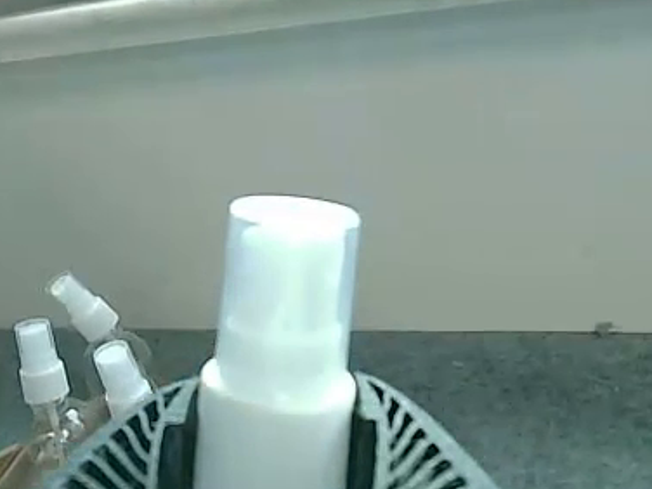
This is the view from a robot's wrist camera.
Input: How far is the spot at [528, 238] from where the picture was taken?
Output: Approx. 52 centimetres
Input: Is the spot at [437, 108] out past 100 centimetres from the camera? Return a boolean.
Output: False
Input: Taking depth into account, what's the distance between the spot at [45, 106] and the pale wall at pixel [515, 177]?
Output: Approx. 33 centimetres
